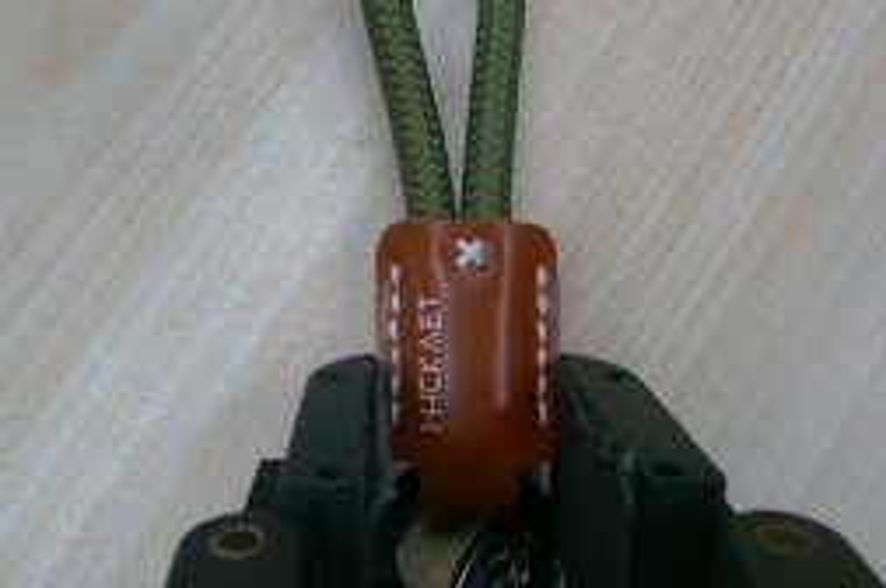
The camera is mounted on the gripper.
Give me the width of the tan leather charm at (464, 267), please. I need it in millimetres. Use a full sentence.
In reality, the tan leather charm at (464, 267) is 19 mm wide.
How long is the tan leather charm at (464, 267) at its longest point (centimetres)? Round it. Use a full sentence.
The longest measurement of the tan leather charm at (464, 267) is around 3 cm.
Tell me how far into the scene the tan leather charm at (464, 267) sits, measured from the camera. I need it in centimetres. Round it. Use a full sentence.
The tan leather charm at (464, 267) appears at a camera distance of 8 cm.
